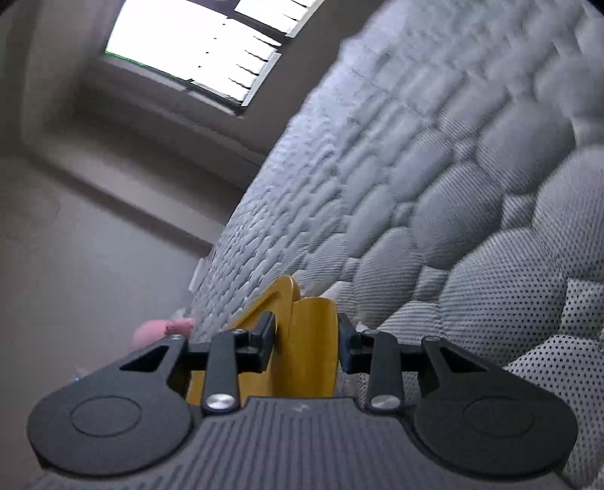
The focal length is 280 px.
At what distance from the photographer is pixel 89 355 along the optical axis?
97.6 centimetres

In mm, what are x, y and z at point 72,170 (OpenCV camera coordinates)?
(-1528, -563, 1336)

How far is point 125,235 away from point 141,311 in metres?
0.50

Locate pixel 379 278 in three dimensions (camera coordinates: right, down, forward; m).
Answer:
(0.056, 0.017, 0.200)

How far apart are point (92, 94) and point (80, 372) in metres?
2.13

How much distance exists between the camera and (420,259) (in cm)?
17.0

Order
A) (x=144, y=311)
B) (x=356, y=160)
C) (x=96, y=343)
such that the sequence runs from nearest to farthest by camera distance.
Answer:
(x=356, y=160) → (x=96, y=343) → (x=144, y=311)

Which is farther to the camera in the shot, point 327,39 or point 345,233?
point 327,39

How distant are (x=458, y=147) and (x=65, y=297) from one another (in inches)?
63.34

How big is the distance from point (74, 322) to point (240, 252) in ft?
3.41

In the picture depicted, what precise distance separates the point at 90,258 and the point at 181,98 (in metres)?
1.32

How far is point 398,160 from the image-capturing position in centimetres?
24.1

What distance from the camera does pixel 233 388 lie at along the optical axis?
0.06 meters

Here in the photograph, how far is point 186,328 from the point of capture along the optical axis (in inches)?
37.76

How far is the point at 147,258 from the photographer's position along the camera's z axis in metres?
1.47

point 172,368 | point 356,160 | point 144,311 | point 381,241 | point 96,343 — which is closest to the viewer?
point 172,368

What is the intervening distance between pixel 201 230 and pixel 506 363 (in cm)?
180.7

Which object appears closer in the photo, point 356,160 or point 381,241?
point 381,241

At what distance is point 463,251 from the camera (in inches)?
5.53

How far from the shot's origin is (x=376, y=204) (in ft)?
0.81

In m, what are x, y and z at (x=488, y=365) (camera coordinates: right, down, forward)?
(0.053, 0.031, 0.062)

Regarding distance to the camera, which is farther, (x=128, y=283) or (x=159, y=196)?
(x=159, y=196)

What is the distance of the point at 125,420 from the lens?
43 millimetres
